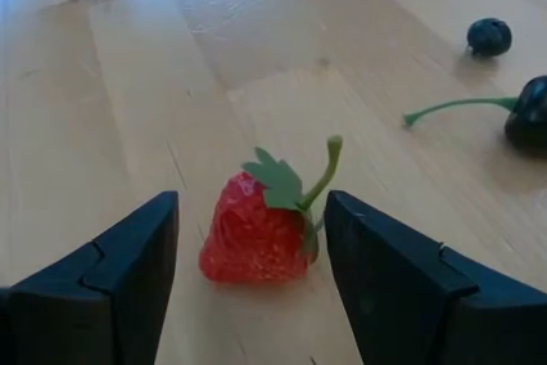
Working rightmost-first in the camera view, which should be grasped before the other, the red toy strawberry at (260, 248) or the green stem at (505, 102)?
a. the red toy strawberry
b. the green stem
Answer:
b
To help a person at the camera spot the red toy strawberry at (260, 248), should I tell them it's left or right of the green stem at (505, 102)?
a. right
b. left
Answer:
b
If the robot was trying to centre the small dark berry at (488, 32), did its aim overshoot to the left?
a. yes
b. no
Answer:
a
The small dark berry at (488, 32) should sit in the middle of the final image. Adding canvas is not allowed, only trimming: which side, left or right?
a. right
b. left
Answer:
b
